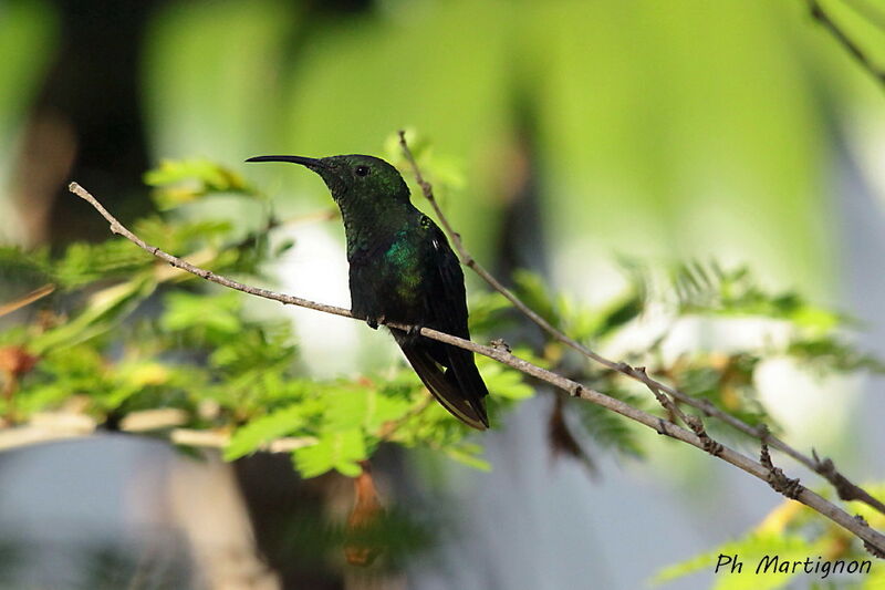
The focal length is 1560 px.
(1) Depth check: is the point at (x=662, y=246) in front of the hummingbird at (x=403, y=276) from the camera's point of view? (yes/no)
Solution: No
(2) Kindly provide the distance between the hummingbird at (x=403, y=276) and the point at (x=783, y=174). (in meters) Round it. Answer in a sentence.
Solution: It comes to 0.25 meters.
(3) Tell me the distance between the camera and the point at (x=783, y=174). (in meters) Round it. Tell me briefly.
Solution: 0.68 meters.
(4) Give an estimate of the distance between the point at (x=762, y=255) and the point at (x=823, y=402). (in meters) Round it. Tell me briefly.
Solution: About 0.07 meters.
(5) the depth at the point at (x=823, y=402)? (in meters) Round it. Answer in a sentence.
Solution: It's 0.65 meters away.
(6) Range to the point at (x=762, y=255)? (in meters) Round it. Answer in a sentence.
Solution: It's roughly 0.66 meters from the lens.
